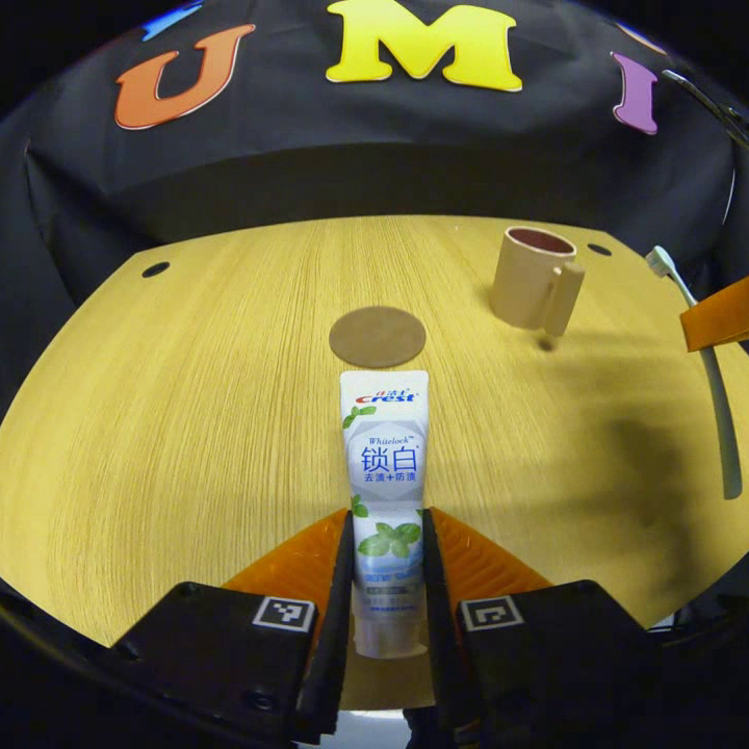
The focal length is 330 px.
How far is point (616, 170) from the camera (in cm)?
44.9
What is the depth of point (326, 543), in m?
0.11
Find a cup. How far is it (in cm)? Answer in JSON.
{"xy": [526, 277], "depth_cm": 26.2}
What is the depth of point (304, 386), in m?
0.24
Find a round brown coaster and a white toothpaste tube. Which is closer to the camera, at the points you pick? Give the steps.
Round brown coaster: pixel (377, 336), depth ≈ 28.1 cm
White toothpaste tube: pixel (384, 447), depth ≈ 12.3 cm
Comparison: 12.3 < 28.1
Closer to the camera: white toothpaste tube
